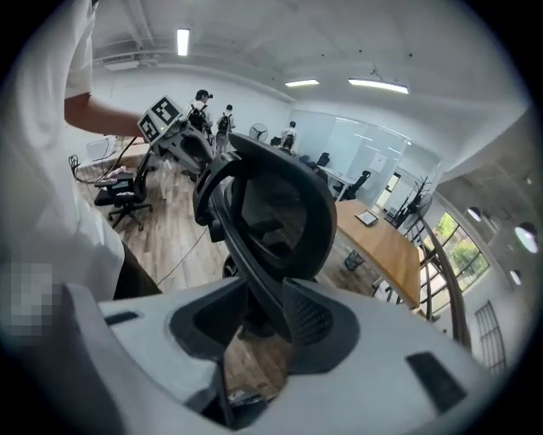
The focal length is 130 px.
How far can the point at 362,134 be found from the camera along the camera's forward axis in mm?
2588

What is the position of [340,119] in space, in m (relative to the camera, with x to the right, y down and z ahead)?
(2.161, -2.856, 2.923)

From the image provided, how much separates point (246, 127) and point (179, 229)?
436.7 centimetres

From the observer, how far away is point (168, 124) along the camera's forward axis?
19.3cm

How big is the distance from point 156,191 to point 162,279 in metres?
1.65

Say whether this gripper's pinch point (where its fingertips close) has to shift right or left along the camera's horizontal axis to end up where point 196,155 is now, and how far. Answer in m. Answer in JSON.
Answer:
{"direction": "left", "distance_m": 0.186}

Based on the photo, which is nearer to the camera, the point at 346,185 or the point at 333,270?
the point at 333,270

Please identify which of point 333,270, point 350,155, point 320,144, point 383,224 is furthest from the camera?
point 320,144

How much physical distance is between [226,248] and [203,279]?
417mm

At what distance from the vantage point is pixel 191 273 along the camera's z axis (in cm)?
103.6

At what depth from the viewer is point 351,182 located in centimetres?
270.5

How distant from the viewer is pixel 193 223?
59.54 inches

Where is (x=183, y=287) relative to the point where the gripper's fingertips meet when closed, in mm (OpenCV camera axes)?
(-720, 567, 808)

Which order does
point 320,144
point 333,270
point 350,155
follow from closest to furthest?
point 333,270 < point 350,155 < point 320,144

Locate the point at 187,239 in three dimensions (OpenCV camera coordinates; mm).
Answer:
(-910, 258, 1305)

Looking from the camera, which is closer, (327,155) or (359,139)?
(359,139)

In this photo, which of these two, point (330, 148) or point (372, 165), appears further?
point (330, 148)

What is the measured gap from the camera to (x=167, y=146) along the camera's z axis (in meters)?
0.22

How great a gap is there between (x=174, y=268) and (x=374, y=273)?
2695 millimetres

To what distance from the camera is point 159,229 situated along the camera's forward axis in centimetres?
126.7

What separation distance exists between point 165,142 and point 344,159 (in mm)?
4105

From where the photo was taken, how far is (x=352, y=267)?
62.23 inches

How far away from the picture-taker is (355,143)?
2.82 metres

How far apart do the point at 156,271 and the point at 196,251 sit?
44.9cm

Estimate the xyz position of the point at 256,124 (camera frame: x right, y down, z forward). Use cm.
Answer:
(-38.4, -336.3, 408.3)

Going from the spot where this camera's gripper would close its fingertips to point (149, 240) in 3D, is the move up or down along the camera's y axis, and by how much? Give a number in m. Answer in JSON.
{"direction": "down", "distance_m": 0.212}

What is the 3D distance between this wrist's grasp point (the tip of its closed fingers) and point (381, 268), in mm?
913
